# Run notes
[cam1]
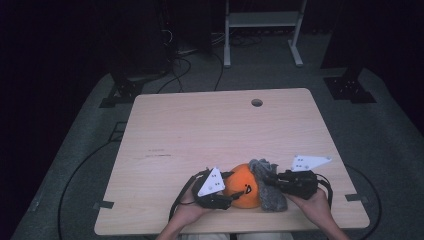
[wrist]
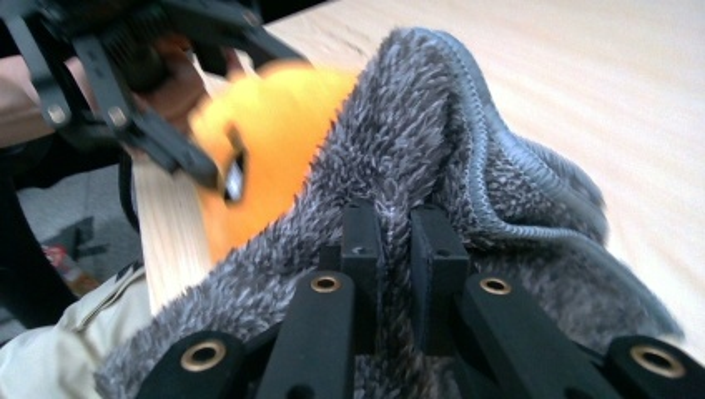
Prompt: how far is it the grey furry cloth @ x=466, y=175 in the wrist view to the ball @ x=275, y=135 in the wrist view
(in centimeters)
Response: 7 cm

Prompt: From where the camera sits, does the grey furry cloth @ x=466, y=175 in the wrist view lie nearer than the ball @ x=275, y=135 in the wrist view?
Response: Yes

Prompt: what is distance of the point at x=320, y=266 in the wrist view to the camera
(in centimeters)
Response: 8 cm

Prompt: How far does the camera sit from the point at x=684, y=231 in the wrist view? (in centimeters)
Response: 19 cm

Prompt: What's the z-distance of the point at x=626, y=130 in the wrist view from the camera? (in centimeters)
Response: 25 cm

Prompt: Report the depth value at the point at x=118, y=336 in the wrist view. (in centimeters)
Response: 28 cm

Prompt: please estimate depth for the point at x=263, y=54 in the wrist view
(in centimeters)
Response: 17 cm

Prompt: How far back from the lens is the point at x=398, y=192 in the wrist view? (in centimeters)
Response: 9 cm

